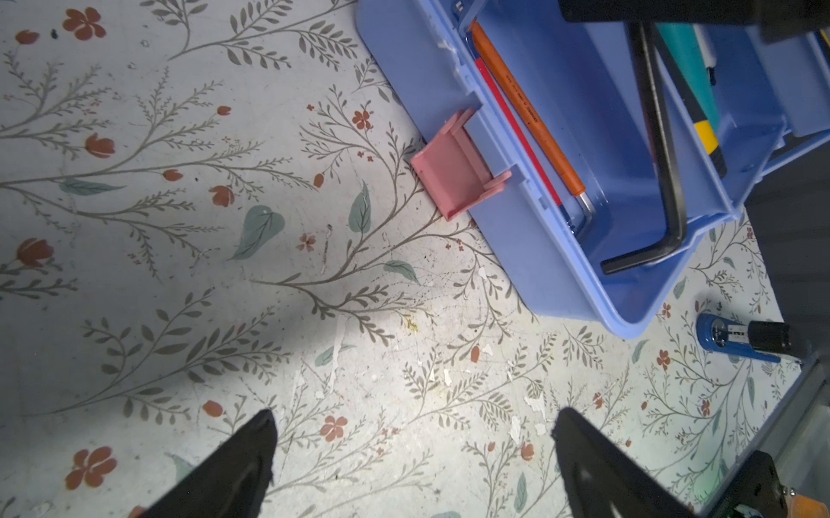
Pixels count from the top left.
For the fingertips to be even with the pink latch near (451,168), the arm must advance 126 mm.
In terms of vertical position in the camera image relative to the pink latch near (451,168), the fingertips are further down.
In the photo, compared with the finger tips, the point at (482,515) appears lower.
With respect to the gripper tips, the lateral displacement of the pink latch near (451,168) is 25 mm to the right.
